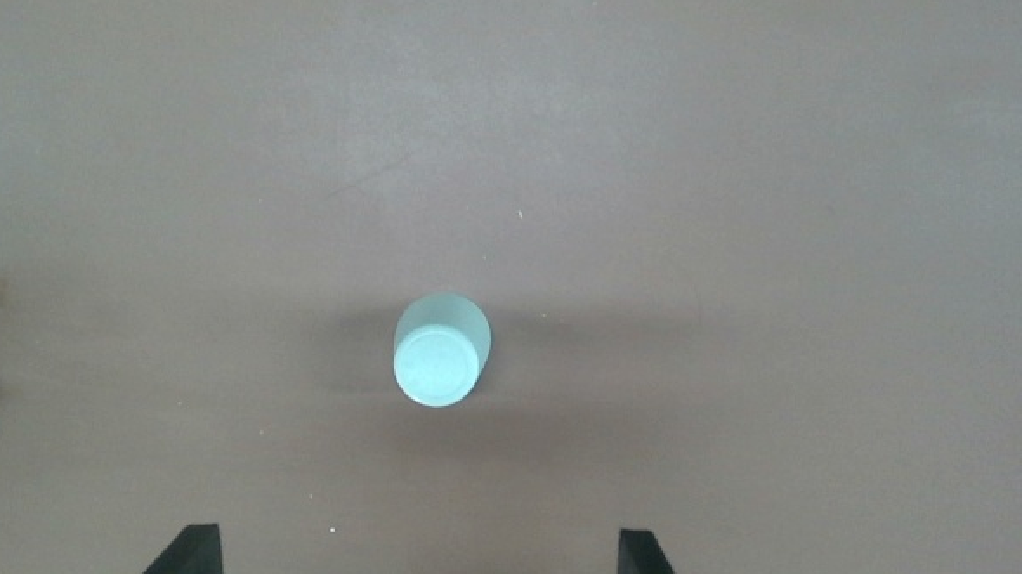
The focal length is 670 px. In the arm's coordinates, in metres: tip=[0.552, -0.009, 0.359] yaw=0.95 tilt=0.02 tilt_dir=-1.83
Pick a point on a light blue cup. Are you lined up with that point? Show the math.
Light blue cup: at (441, 340)
Spot straight below the gripper: (458, 340)
Error right in the picture ≈ -0.011 m
Error up in the picture ≈ 0.000 m
Picture right, in the arm's axes = (cos(yaw), sin(yaw)) = (cos(0.95), sin(0.95)) = (0.582, 0.813)
Picture up, in the arm's axes = (-sin(yaw), cos(yaw)) = (-0.813, 0.582)
Move = error right × picture right + error up × picture up = -0.011 × (0.582, 0.813) + 0.000 × (-0.813, 0.582) = (-0.006, -0.009) m
New position = tip + move = (0.552, -0.009) + (-0.006, -0.009) = (0.546, -0.018) m
Length of the move = √((-0.006)² + (-0.009)²) = 0.011 m
Lined up (within 0.02 m)? 0.011 < 0.02, so yes
